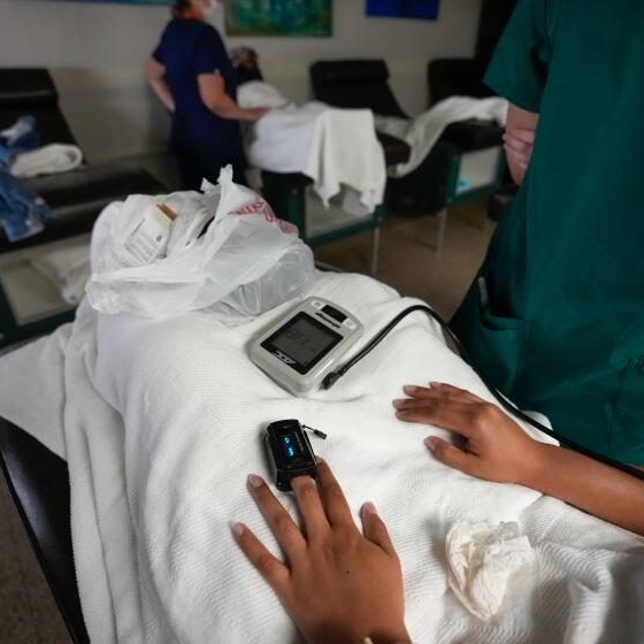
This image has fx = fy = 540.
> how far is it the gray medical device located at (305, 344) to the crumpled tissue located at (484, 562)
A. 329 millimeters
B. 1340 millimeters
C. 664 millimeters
A
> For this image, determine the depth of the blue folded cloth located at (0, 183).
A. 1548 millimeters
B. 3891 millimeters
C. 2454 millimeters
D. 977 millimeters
A
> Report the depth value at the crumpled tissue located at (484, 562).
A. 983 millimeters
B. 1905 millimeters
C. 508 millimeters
C
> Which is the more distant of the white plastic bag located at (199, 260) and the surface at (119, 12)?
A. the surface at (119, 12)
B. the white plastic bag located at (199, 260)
A
